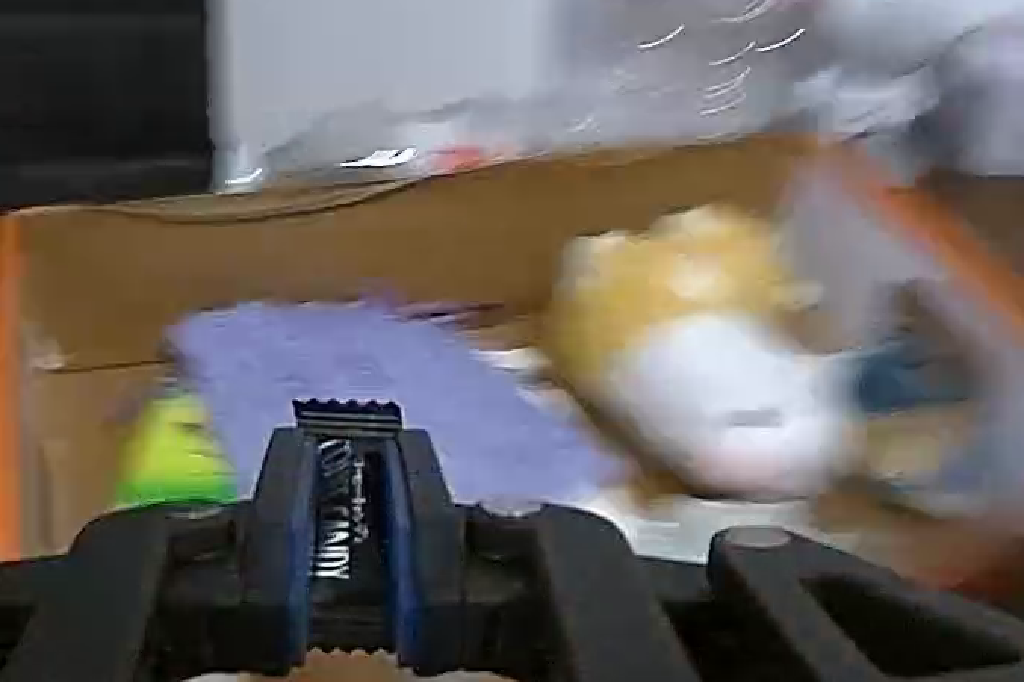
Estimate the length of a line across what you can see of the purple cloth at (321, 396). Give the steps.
Real size ≈ 11.7 cm
Endpoints: (191, 390), (558, 407)
Size in pixels = √((558 - 191)² + (407 - 390)²) = 367 px
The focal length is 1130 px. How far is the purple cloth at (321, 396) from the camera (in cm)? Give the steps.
Depth = focal length · real size / size in pixels = 1130 · 11.7 / 367 = 36.0 cm
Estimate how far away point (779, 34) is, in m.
0.526
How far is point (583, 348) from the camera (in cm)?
38.0
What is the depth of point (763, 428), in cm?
32.7
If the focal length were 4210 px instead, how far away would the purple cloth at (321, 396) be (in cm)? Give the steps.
Depth = focal length · real size / size in pixels = 4210 · 11.7 / 367 = 134.2 cm
